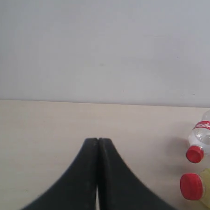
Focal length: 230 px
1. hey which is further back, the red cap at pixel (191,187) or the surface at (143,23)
The surface at (143,23).
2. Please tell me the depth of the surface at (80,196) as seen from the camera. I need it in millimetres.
69 millimetres.
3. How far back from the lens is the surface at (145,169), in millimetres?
463 millimetres.
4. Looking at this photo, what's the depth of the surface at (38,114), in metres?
0.605 metres.
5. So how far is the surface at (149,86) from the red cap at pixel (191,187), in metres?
0.404 metres.
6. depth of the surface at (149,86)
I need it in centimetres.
73.8 centimetres.
